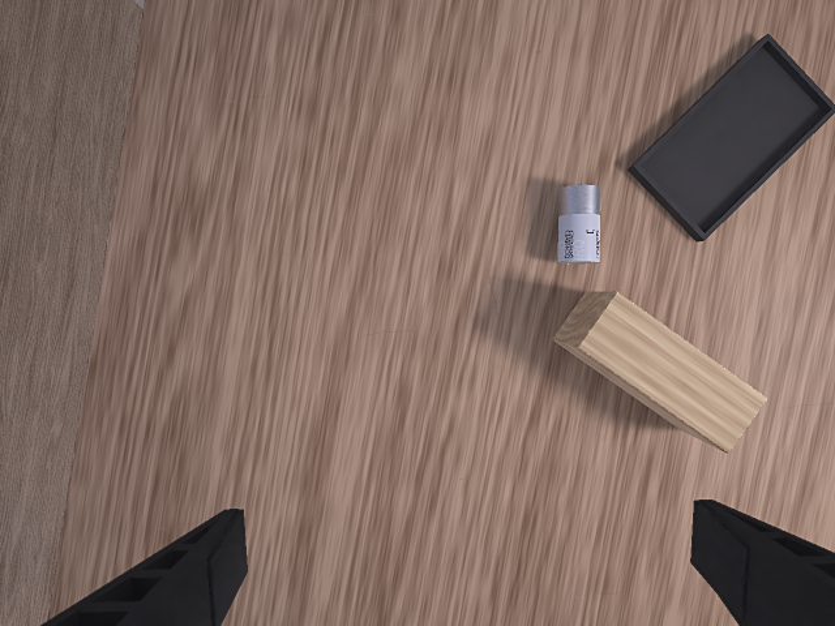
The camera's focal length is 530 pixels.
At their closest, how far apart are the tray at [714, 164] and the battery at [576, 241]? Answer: 36 millimeters.
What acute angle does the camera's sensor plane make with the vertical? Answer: 88 deg.
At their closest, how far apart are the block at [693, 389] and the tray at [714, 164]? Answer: 90 millimeters.
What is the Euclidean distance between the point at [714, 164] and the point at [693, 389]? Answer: 198 millimeters.
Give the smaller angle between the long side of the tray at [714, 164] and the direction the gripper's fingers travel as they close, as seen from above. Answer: 44 deg.
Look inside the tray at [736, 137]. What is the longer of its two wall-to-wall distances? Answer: 147 millimeters.
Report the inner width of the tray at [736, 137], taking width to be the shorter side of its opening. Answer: 78 millimeters.
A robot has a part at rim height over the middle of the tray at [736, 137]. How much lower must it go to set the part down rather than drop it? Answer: 9 millimeters.
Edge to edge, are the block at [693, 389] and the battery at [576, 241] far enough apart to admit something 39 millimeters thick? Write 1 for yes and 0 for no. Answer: 0
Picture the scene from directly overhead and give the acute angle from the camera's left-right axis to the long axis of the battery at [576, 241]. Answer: 89 deg.
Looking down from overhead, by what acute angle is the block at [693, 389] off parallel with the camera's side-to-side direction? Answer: 35 deg.
